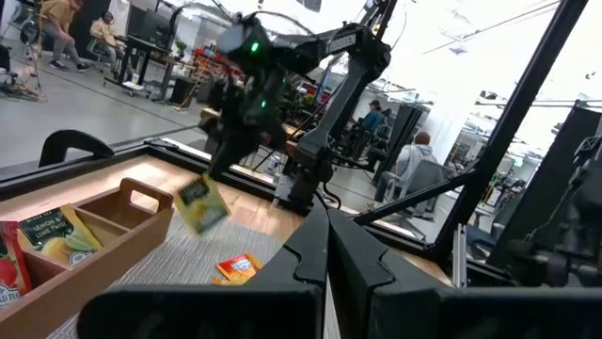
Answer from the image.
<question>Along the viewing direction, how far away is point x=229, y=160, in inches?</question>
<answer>It's 18.2 inches away.</answer>
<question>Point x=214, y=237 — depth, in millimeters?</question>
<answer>About 462 millimeters from the camera.</answer>
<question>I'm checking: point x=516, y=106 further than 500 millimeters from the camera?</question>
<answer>Yes.</answer>
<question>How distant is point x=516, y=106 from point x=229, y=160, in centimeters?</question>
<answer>~61.2 centimeters</answer>
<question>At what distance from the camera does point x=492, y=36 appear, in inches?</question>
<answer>I'd estimate 158.1 inches.</answer>
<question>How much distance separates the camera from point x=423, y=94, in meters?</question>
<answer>Close to 4.538 meters.</answer>
